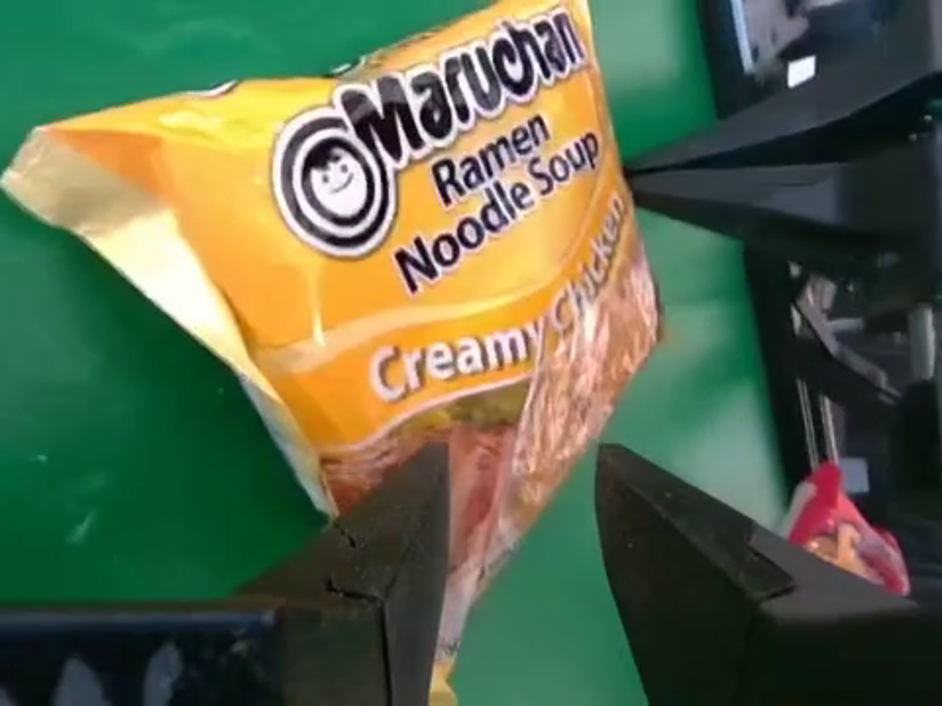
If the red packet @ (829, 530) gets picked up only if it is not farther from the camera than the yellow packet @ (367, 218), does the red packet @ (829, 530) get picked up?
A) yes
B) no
B)
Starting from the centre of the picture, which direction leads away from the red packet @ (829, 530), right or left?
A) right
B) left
B)
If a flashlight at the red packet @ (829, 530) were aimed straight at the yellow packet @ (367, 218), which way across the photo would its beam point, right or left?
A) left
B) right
A)
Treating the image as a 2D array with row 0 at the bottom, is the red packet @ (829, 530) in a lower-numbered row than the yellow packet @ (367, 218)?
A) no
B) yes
B)
